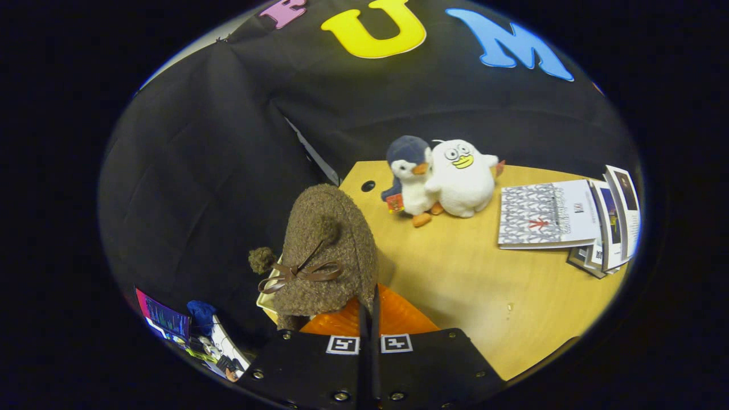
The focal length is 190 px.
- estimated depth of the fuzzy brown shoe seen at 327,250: 5 inches
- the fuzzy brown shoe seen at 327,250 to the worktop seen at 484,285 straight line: 14 inches
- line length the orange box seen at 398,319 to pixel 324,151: 39 inches
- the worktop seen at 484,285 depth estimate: 12 inches
